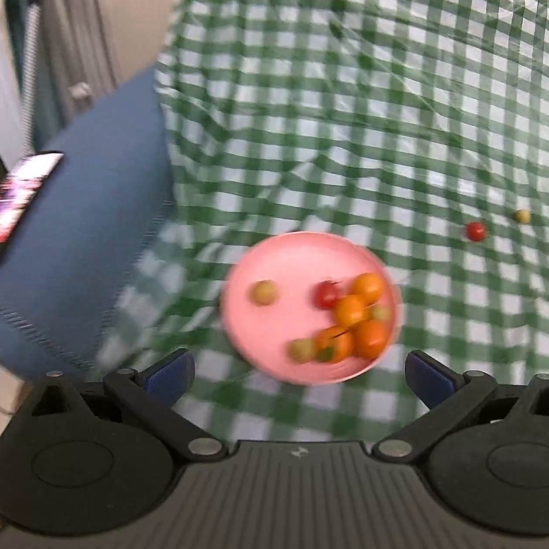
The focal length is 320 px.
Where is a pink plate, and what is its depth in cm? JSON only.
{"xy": [297, 261], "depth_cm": 41.0}
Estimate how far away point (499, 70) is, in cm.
46.4
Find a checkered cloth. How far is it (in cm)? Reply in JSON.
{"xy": [386, 117], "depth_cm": 53.3}
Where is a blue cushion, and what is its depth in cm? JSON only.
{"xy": [38, 314], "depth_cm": 21.5}
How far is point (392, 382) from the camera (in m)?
0.332
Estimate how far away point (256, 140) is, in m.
0.528
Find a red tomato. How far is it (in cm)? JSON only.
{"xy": [328, 292], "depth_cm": 36.6}
